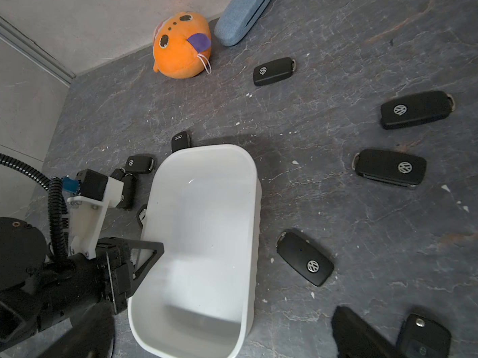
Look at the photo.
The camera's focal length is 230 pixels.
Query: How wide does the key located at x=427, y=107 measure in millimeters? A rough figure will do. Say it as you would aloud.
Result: thirty-five millimetres
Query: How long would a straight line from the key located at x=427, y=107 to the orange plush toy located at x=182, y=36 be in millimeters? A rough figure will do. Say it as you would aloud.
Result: three hundred sixty-seven millimetres
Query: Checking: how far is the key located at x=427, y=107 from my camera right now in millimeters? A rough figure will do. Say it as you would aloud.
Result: two hundred sixty-one millimetres
